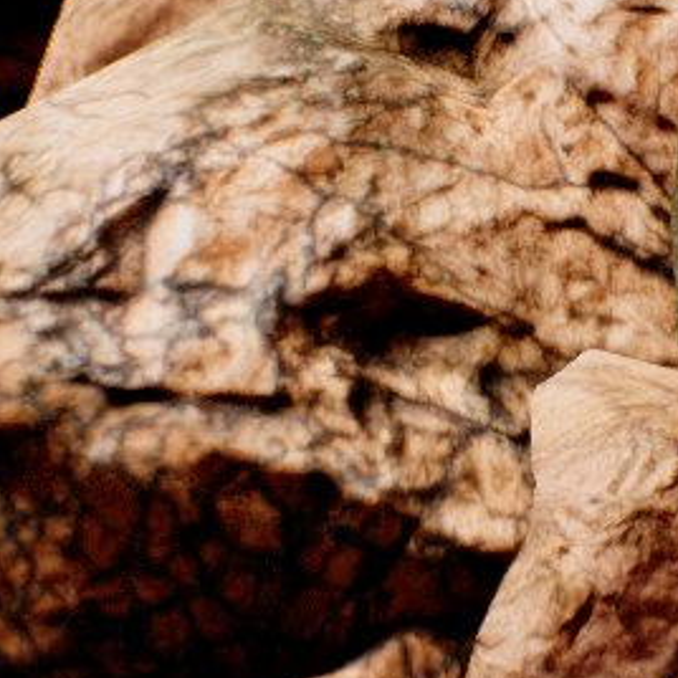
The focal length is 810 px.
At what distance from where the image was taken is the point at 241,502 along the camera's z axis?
25.6ft

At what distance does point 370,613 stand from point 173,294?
342cm

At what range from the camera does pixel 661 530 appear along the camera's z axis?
7.41 m

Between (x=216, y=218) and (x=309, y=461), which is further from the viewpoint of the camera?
(x=216, y=218)

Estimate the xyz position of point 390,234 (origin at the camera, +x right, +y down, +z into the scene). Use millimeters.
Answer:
(591, -1174, 8834)

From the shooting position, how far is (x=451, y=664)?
25.8 ft

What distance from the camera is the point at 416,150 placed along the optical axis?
30.9 ft

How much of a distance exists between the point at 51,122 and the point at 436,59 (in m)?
5.25

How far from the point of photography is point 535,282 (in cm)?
941

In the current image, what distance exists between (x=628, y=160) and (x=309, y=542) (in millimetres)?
6460

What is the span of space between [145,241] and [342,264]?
1958 mm

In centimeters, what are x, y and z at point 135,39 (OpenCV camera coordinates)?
(-438, -661, 1780)

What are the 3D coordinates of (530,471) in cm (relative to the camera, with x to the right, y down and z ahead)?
(193, 128, 820)

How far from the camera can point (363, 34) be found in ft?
36.9

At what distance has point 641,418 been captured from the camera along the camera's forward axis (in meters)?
7.71

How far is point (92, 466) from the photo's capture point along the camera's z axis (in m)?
7.99

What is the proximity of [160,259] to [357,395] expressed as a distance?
7.79 ft

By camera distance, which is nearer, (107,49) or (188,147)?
(188,147)

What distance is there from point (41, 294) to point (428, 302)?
12.3 ft

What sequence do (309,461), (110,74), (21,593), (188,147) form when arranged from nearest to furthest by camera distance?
1. (309,461)
2. (21,593)
3. (188,147)
4. (110,74)

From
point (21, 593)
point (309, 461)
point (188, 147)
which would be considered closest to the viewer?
point (309, 461)

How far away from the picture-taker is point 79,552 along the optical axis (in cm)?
822

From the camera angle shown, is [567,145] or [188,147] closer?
[188,147]
